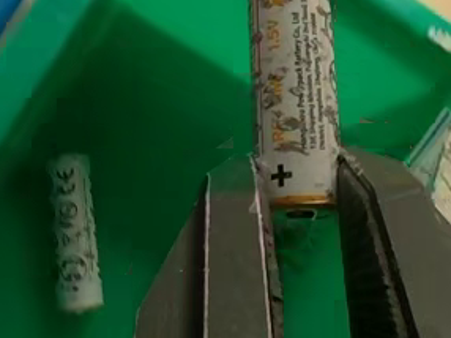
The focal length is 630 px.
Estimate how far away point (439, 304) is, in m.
0.062
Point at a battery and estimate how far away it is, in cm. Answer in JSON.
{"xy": [298, 142], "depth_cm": 10.1}
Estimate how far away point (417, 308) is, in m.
0.062
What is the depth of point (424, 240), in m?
0.070
